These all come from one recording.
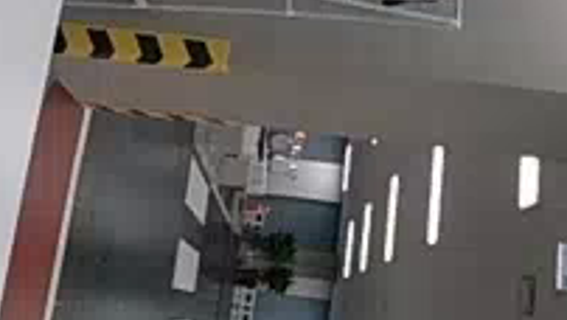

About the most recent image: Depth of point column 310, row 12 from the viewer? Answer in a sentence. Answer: Along the camera's viewing axis, point column 310, row 12 is 2.18 m out.
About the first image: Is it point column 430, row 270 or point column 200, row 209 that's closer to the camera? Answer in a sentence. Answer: Between point column 430, row 270 and point column 200, row 209, the lens is nearest to point column 430, row 270.
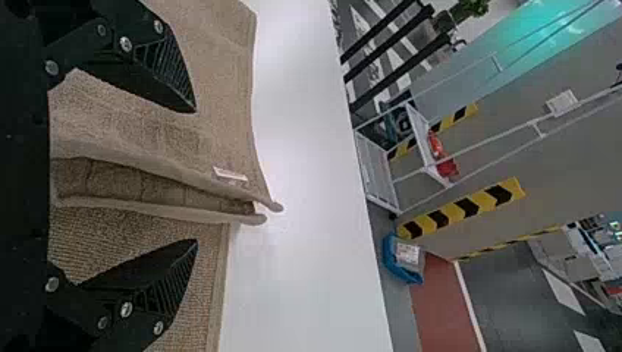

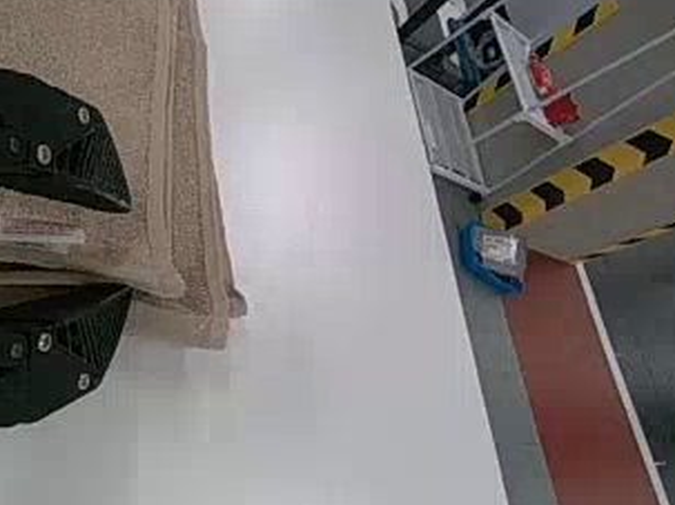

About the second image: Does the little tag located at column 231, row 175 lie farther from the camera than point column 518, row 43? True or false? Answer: false
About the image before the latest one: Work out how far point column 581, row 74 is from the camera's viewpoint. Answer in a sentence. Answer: Relative to the camera, point column 581, row 74 sits at a depth of 1.71 m.
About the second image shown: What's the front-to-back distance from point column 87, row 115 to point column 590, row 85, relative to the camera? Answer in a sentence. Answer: From the camera, point column 590, row 85 is more distant than point column 87, row 115 by 1.45 m.
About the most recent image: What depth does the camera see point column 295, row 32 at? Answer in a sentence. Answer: Point column 295, row 32 sits 0.41 m from the camera.
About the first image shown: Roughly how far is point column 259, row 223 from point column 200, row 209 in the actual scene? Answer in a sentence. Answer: The distance separating point column 259, row 223 and point column 200, row 209 is roughly 6.43 m.
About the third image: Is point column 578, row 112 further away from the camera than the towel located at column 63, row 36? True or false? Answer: true
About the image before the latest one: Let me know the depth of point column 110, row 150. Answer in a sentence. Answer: In camera coordinates, point column 110, row 150 has a depth of 0.20 m.
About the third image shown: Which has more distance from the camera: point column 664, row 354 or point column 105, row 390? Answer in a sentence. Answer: Between point column 105, row 390 and point column 664, row 354, the one lying at greater depth is point column 664, row 354.
